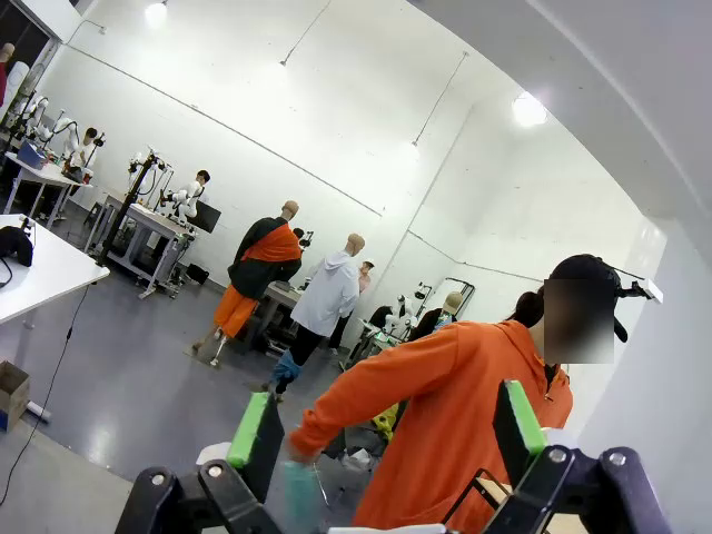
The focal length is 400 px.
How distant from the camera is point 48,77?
491.3 cm

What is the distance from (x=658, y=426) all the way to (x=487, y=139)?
17.596 feet

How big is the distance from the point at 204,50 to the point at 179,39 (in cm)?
51.0

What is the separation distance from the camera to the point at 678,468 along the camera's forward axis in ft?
7.537

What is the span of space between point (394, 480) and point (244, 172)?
5.620 meters

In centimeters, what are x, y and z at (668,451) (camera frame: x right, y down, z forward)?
(240.2, 137.1, 220.3)

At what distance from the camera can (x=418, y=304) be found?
21.329ft

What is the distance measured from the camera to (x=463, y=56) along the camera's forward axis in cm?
595.5

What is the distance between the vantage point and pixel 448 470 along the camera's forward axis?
31.10 inches

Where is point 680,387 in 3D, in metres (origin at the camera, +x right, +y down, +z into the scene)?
(2.328, 0.822, 2.133)

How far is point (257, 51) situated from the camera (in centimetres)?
551.4

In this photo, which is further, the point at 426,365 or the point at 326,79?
the point at 326,79

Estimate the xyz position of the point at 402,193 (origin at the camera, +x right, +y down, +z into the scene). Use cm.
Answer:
(72.0, -126.8, 624.4)

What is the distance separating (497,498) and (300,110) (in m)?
6.056

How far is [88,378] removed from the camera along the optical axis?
81.59 inches

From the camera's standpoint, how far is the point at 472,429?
798 millimetres

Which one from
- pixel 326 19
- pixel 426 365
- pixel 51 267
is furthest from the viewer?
pixel 326 19

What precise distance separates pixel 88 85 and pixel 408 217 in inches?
231.58

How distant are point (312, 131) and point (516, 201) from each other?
3329mm

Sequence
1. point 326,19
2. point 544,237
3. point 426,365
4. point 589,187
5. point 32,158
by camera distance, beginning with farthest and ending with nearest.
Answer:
point 326,19
point 544,237
point 589,187
point 32,158
point 426,365

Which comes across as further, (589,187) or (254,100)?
(254,100)

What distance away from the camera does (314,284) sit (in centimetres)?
341.6

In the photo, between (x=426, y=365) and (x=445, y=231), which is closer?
(x=426, y=365)
